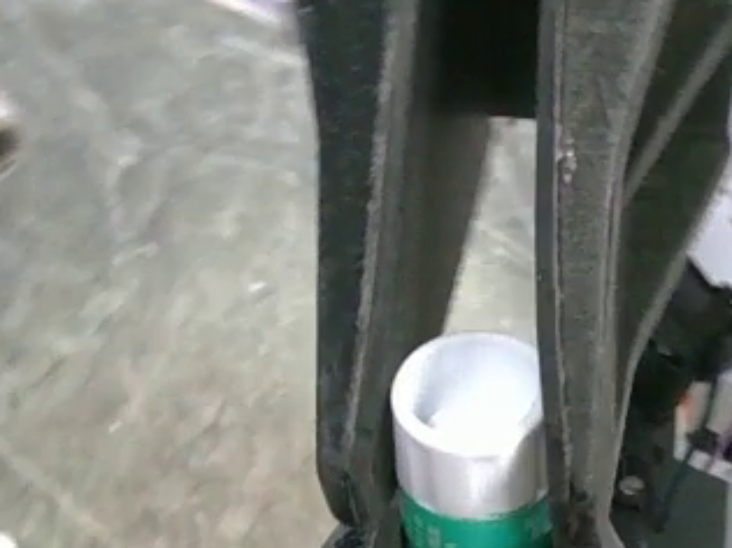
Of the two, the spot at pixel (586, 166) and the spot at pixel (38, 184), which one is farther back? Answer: the spot at pixel (38, 184)
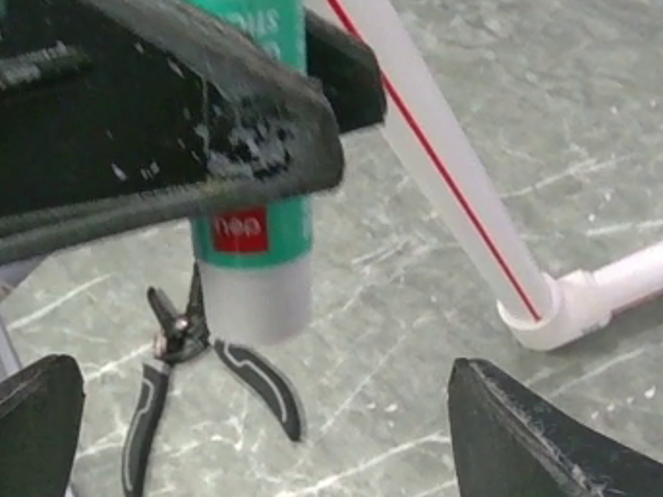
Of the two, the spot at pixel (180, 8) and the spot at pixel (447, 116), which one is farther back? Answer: the spot at pixel (447, 116)
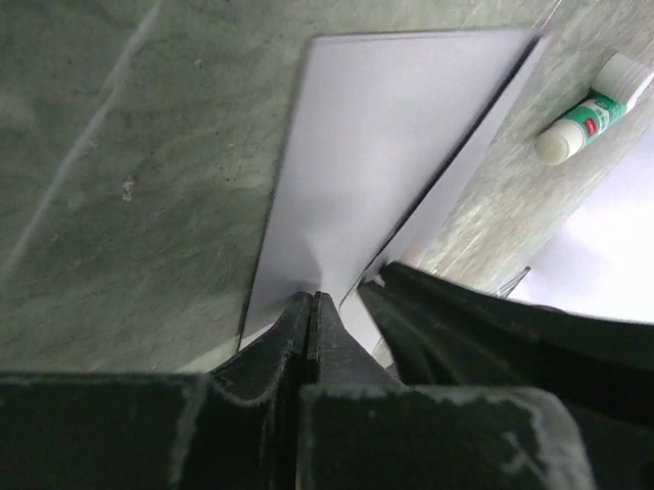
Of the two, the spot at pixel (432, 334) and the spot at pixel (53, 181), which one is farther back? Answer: the spot at pixel (432, 334)
